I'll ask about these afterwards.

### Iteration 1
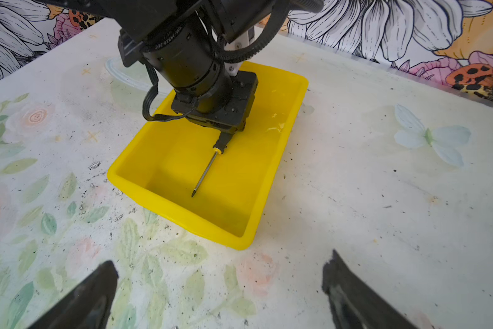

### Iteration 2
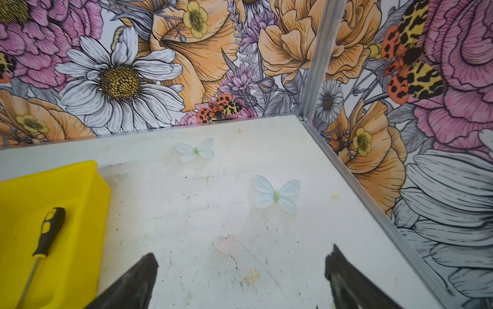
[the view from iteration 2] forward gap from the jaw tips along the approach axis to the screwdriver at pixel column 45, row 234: 5.8in
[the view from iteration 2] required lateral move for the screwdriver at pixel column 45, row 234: Left
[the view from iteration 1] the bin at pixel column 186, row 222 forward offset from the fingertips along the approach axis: 3.7in
